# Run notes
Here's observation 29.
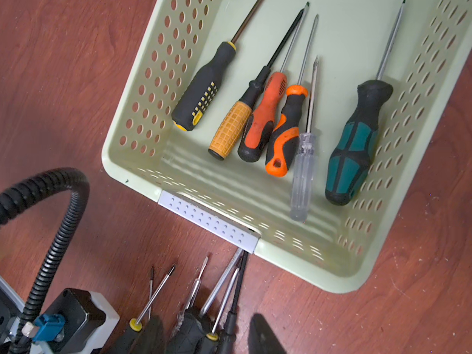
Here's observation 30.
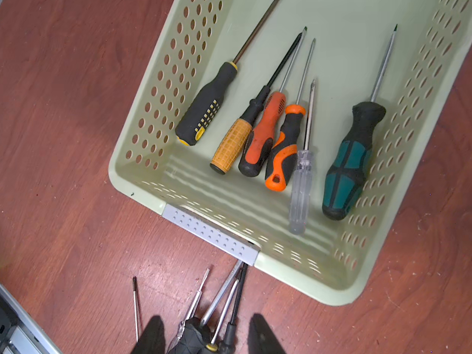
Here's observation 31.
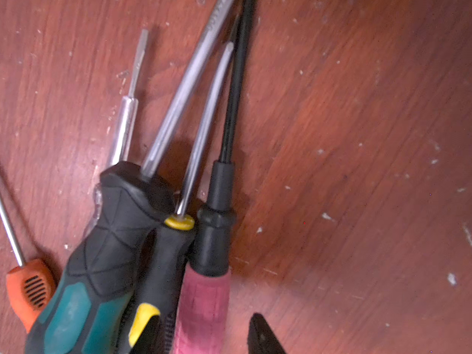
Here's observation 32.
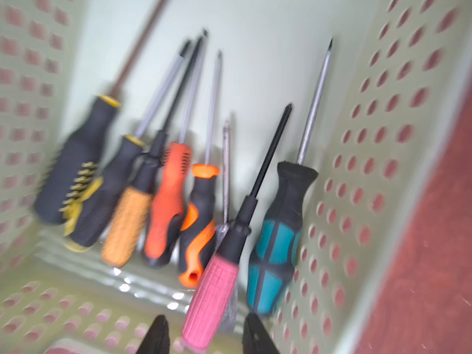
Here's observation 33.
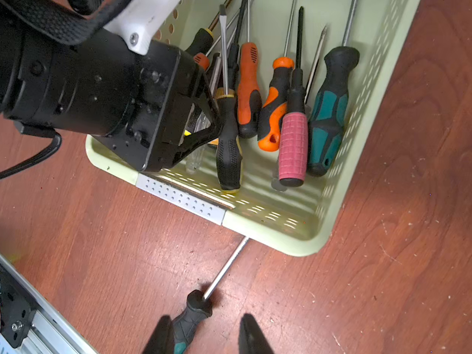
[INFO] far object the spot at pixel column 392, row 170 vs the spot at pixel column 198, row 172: spot at pixel column 198, row 172
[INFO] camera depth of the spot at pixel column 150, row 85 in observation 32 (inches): 7
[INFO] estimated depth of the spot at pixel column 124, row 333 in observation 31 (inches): 4
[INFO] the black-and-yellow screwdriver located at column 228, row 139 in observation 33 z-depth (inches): 9
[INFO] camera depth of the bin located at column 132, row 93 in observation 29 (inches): 8
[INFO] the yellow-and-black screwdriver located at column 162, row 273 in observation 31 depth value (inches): 4
